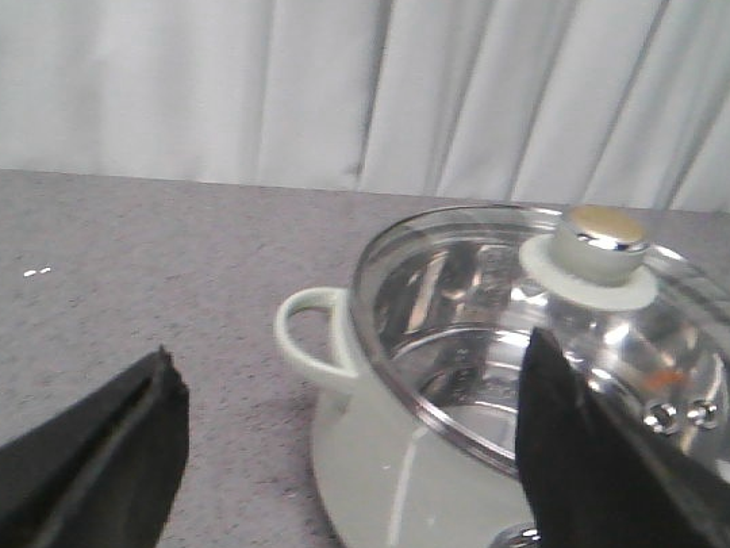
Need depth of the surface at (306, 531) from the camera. Approximately 381 mm.
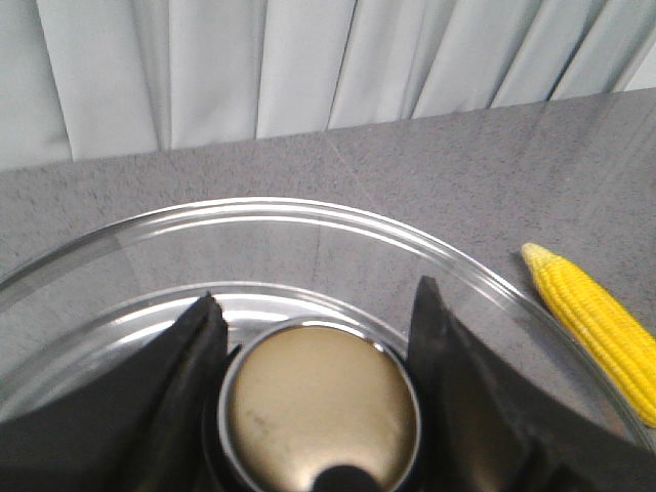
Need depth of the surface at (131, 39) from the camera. Approximately 436 mm.
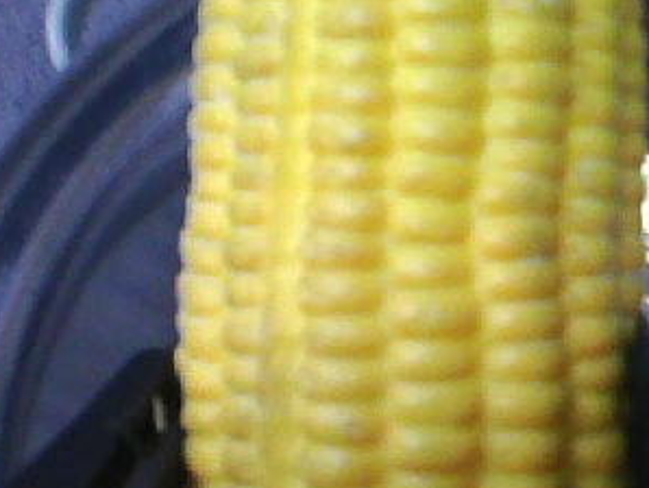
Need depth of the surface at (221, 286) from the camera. Approximately 98 mm.
